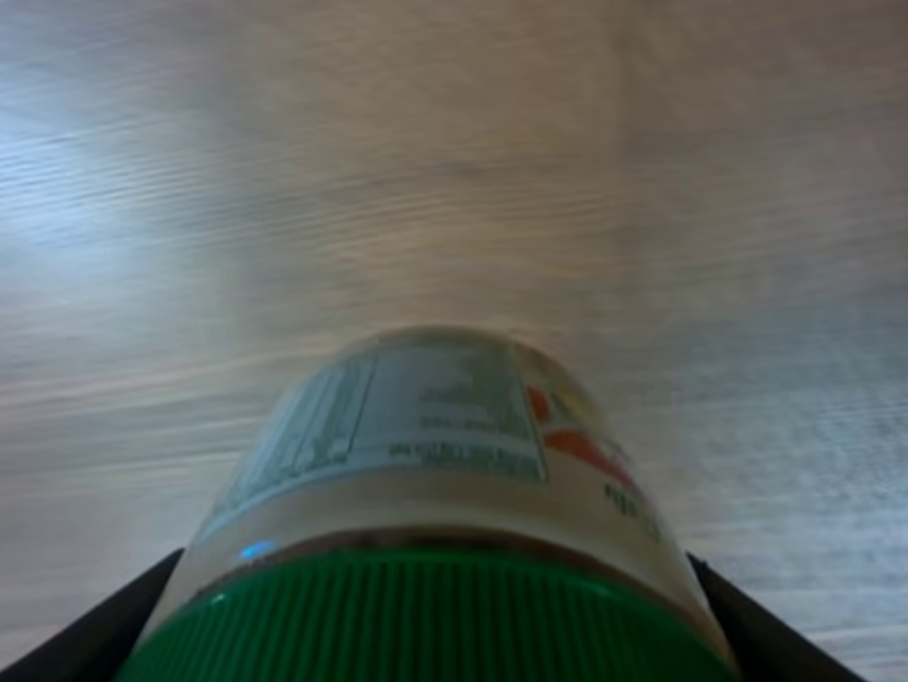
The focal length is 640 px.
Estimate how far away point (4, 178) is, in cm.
17.8
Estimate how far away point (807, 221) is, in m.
0.169
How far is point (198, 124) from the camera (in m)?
0.170
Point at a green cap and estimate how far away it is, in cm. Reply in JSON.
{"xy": [370, 626], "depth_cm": 5.1}
